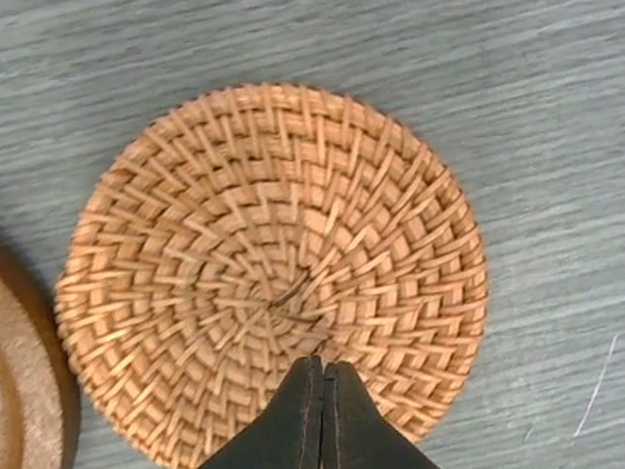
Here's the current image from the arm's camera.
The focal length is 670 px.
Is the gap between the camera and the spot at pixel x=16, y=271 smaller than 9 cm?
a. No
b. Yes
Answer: a. No
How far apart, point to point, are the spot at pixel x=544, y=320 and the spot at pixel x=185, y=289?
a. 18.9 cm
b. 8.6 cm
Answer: b. 8.6 cm
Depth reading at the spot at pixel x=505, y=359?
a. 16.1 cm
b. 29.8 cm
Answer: a. 16.1 cm
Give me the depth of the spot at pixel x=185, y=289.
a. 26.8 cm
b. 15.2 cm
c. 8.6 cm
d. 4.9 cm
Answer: b. 15.2 cm
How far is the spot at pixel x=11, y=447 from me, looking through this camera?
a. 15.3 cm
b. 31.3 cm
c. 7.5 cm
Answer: a. 15.3 cm
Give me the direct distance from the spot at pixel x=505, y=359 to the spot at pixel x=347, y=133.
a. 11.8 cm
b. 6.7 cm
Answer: b. 6.7 cm
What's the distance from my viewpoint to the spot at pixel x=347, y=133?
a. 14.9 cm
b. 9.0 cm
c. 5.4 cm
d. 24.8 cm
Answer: a. 14.9 cm
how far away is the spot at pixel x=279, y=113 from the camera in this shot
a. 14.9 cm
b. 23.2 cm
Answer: a. 14.9 cm
